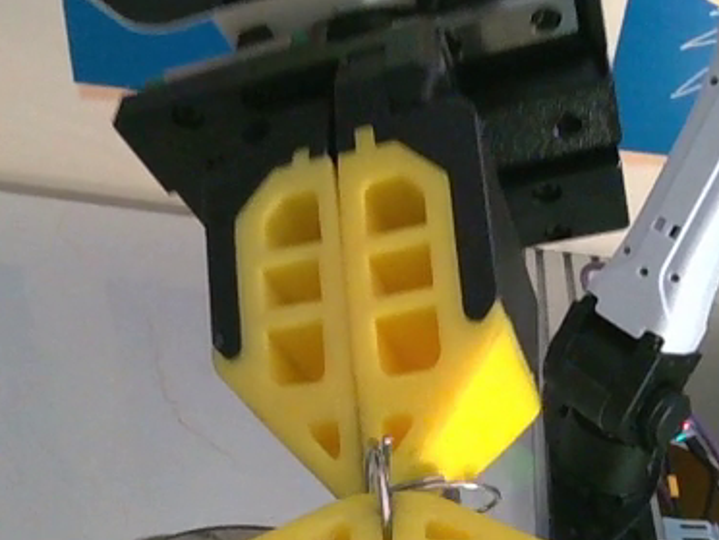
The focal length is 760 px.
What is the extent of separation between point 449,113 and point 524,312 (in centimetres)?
3.7

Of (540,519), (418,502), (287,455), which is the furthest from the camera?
(287,455)

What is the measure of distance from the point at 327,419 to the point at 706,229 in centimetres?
36.8

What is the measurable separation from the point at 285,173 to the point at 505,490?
0.45m

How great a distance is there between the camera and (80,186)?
87.3 cm

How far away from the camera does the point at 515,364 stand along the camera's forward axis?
0.12 metres

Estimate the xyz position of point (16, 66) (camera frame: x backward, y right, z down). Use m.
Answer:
(-0.807, -0.364, -0.216)

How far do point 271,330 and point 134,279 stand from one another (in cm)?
63.4

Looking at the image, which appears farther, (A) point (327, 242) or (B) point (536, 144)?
(B) point (536, 144)

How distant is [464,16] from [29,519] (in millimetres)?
480

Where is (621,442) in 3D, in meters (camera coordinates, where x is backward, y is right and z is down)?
(-0.474, 0.164, 0.108)

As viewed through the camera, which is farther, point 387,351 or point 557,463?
point 557,463

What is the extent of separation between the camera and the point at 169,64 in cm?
77.4

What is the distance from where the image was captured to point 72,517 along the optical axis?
20.02 inches

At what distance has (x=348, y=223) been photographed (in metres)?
0.13

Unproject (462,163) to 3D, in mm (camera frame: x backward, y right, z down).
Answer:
(-125, 17, -18)

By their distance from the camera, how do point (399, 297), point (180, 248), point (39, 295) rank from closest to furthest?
point (399, 297) < point (39, 295) < point (180, 248)

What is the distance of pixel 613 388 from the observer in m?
0.46

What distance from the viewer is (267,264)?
0.13 meters

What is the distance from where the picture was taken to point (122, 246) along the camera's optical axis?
778 millimetres

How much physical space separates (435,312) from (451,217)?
0.051 feet

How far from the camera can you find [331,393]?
4.82 inches

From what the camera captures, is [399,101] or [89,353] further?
[89,353]
